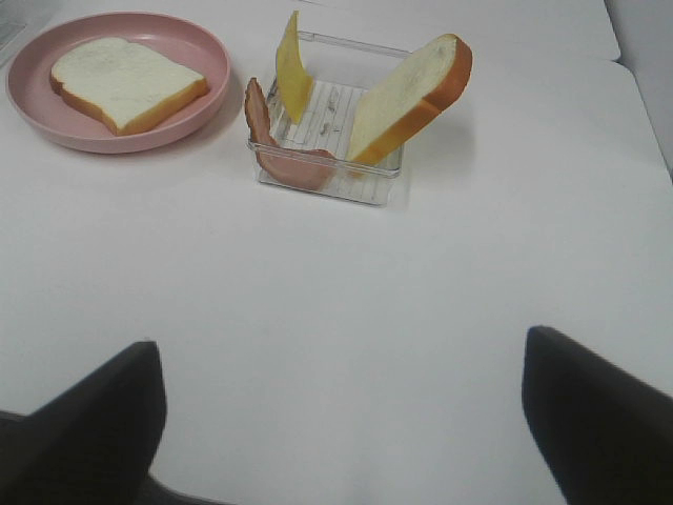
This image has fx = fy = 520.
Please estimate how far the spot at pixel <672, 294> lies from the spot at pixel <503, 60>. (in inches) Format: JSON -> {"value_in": 13.4}
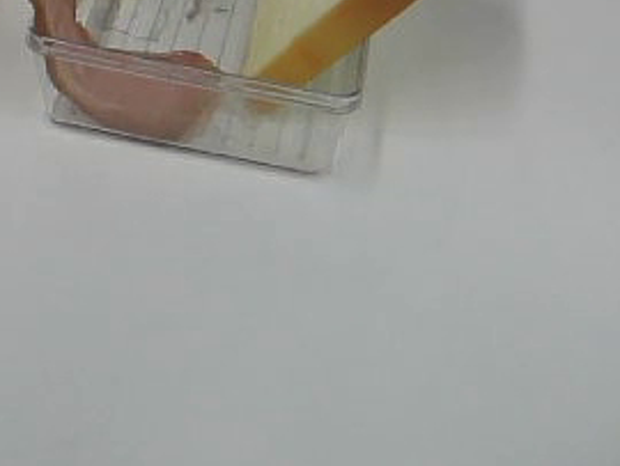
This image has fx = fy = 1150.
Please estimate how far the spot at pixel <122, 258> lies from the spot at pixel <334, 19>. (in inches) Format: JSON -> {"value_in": 4.9}
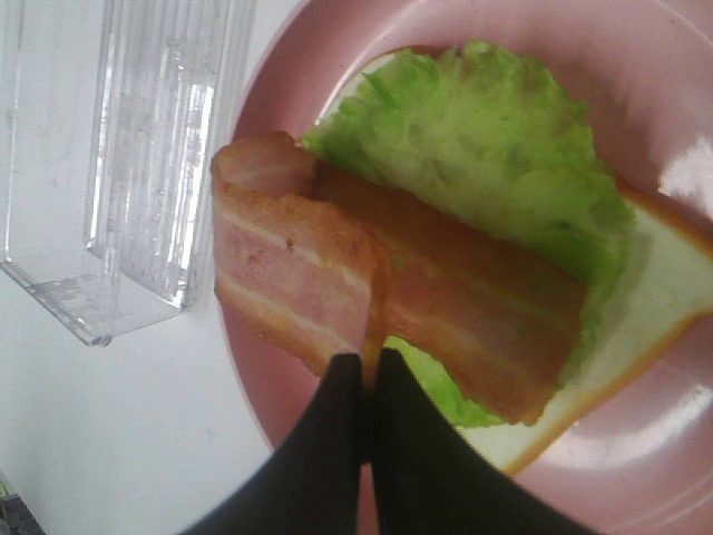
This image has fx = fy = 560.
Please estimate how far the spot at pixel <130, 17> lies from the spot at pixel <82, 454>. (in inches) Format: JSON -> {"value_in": 11.4}
